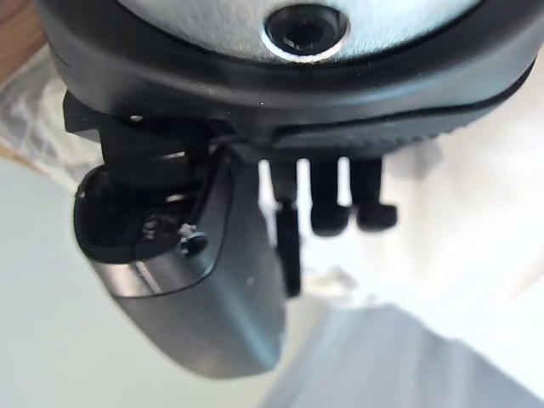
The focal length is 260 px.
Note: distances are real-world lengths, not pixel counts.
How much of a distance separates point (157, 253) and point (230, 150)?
0.03 meters

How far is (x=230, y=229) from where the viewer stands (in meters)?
0.06

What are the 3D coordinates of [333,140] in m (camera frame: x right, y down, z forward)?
(0.014, -0.016, 0.063)

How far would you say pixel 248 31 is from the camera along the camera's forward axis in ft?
0.14

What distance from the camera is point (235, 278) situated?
0.208ft

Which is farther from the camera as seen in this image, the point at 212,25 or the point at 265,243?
the point at 265,243

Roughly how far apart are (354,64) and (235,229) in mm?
43

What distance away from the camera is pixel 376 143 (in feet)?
0.22

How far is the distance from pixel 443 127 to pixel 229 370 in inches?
3.44

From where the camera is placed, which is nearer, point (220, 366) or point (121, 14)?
point (121, 14)

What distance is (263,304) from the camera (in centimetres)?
7.7

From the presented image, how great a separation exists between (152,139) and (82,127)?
2.0 centimetres

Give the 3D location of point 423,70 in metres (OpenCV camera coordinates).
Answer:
(0.026, -0.024, 0.045)

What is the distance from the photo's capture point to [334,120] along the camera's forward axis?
0.179ft

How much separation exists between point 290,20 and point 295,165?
2.23 inches

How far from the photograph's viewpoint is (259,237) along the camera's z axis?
75 millimetres

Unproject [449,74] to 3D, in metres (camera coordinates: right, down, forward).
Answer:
(0.031, -0.024, 0.046)

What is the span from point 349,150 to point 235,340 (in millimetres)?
61

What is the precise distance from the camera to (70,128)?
2.39 inches

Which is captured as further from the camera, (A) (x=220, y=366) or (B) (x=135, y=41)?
(A) (x=220, y=366)

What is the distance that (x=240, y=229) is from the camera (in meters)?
0.07
